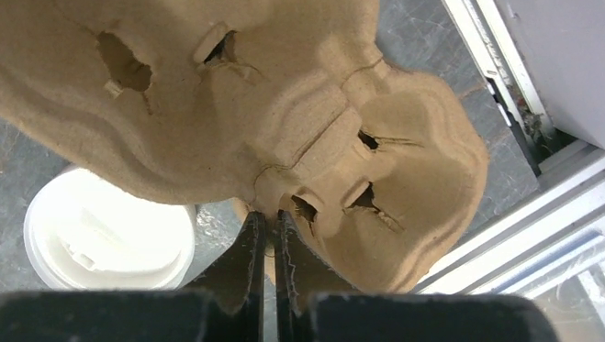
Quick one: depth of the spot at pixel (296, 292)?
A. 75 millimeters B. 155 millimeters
A. 75 millimeters

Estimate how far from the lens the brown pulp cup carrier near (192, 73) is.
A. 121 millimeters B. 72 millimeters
A. 121 millimeters

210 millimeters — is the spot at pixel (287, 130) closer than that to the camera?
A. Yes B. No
A. Yes

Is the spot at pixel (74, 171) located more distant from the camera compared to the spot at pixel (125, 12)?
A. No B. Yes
B. Yes

